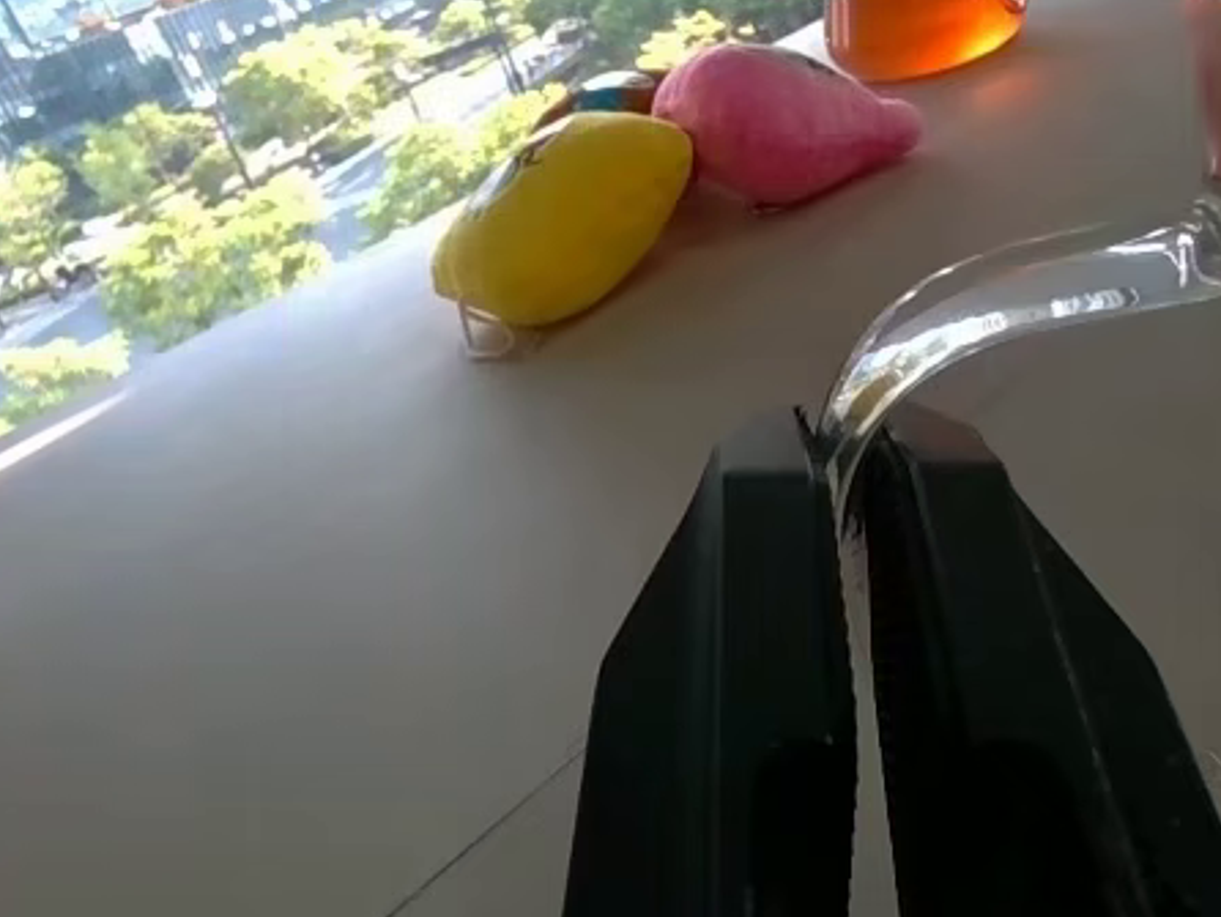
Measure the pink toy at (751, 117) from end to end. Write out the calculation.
True size ≈ 8.3 cm
Endpoints: (666, 79), (868, 171)
Size in pixels = √((868 − 666)² + (171 − 79)²) = 222 px
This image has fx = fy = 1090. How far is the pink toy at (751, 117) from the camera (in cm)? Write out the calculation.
Depth = focal length × true size / size in pixels = 1090 × 8.3 / 222 = 40.8 cm
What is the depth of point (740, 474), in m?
0.078
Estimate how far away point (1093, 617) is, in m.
0.069
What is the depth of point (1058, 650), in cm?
6.6
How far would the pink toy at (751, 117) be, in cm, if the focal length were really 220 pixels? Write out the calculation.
Depth = focal length × true size / size in pixels = 220 × 8.3 / 222 = 8.2 cm
